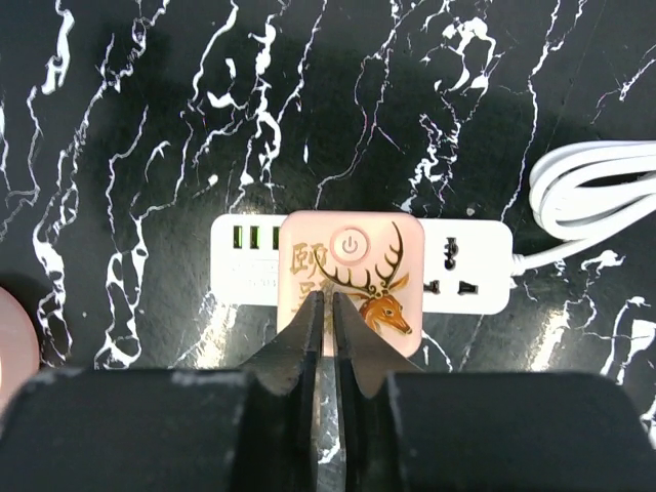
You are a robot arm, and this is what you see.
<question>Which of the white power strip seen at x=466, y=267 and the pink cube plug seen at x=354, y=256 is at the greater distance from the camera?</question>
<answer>the white power strip</answer>
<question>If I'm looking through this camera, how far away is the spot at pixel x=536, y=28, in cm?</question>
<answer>22 cm</answer>
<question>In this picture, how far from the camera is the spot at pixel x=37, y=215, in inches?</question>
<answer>10 in</answer>
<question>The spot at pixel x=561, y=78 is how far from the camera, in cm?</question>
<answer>22 cm</answer>
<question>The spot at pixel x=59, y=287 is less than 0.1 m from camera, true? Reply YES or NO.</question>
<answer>NO</answer>
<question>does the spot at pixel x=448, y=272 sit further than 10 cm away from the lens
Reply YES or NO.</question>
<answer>YES</answer>
